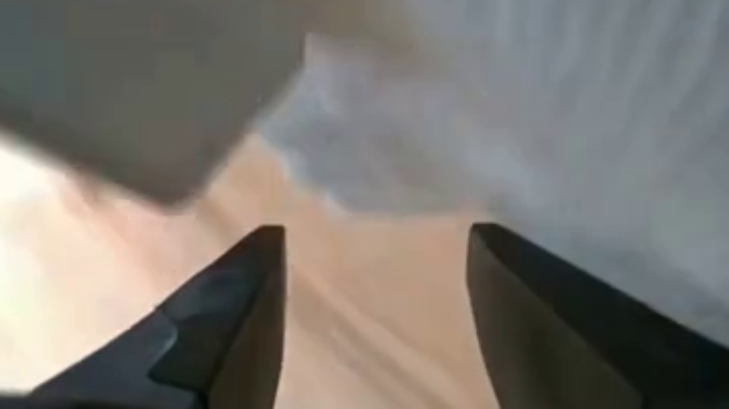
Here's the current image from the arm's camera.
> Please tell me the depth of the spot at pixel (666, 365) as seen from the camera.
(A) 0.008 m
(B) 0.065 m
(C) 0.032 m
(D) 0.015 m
(B) 0.065 m
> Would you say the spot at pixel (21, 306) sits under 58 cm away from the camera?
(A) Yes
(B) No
(A) Yes
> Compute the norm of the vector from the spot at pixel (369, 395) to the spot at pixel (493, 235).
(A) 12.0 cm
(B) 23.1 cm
(A) 12.0 cm
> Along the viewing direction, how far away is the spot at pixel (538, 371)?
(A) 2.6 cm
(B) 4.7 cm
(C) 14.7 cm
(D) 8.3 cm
(D) 8.3 cm
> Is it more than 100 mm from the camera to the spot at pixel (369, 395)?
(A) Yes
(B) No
(A) Yes
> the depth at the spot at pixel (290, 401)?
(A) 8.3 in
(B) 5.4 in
(A) 8.3 in
